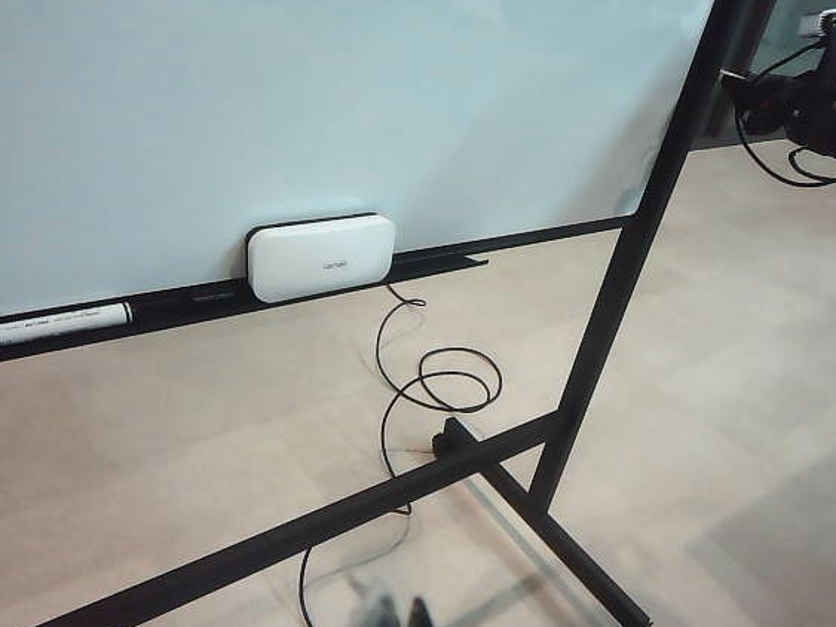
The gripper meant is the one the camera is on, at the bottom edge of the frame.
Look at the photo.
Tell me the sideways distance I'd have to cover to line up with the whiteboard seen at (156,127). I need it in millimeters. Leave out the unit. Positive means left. 199
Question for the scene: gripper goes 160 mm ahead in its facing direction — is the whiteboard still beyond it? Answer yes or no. yes
